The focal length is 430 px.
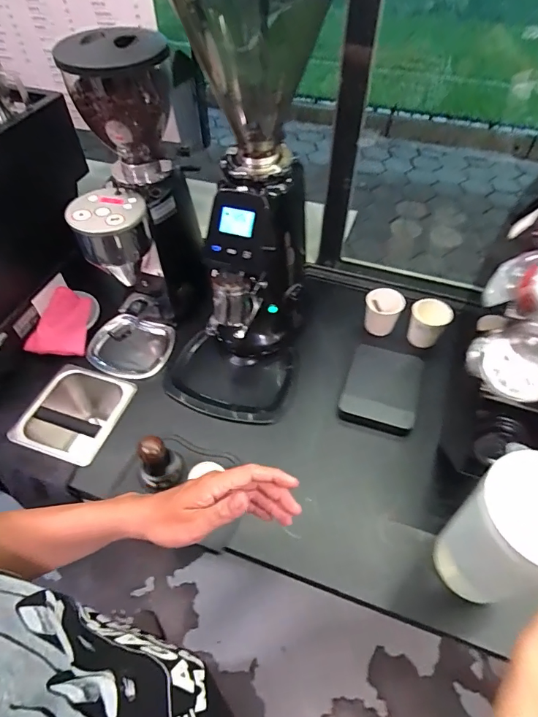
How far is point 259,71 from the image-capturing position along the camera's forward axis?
3.704 ft

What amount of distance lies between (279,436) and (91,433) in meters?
0.333

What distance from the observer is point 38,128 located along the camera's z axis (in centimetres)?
68.6

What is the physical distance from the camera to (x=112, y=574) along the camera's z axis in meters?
1.465

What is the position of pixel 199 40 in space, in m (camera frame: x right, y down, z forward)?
(-0.098, -0.451, 0.612)

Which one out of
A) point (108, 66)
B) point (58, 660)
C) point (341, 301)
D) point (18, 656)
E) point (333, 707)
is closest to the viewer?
point (18, 656)

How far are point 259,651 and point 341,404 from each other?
996mm

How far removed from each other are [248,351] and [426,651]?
112.3 cm

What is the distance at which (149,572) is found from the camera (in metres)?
1.452

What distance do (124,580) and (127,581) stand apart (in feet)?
0.039

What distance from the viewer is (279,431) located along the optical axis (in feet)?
2.494

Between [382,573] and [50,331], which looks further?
[50,331]

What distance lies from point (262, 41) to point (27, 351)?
855 mm

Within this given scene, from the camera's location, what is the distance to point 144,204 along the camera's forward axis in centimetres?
68.9

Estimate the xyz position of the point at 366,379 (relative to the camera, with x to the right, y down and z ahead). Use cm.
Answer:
(18.1, 3.9, 79.8)

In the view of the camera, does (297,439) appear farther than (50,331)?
No

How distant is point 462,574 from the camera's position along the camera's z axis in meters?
0.562

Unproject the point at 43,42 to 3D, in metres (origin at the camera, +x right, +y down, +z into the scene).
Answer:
(-0.408, -0.573, 0.782)

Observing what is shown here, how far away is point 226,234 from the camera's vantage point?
0.664 metres

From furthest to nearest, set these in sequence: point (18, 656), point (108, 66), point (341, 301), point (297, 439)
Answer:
point (341, 301) → point (297, 439) → point (108, 66) → point (18, 656)

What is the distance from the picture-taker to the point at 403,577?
618mm

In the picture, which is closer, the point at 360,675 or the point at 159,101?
the point at 159,101

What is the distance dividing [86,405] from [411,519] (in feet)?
2.221
